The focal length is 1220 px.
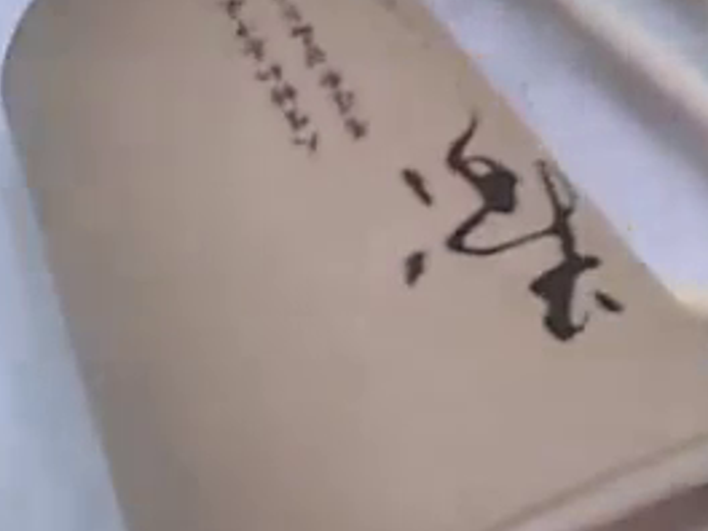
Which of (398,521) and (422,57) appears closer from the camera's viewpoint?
(398,521)

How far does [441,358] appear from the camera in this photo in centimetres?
11.2

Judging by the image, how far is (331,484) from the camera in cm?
10.7

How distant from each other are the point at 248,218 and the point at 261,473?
0.027m

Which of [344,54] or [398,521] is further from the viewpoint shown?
[344,54]

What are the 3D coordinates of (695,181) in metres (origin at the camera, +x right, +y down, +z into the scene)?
(0.043, -0.010, 0.165)

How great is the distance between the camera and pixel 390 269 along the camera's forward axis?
118 mm

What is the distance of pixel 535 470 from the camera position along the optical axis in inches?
4.09

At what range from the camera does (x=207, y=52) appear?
13.5 centimetres

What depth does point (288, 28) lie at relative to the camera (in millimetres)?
136

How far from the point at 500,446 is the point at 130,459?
42 millimetres

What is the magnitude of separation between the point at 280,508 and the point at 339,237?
0.028 m

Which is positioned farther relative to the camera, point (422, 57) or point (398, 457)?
point (422, 57)

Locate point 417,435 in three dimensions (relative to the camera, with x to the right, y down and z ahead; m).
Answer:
(0.006, 0.015, 0.108)

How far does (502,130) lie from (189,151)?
0.106 feet

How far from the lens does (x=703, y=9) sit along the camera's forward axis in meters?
0.164

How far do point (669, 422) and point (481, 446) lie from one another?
0.62 inches

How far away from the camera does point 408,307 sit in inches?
4.54

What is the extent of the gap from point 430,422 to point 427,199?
0.081 feet

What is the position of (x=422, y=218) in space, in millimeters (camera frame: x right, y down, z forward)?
(6, -4, 121)

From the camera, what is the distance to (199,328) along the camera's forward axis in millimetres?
121
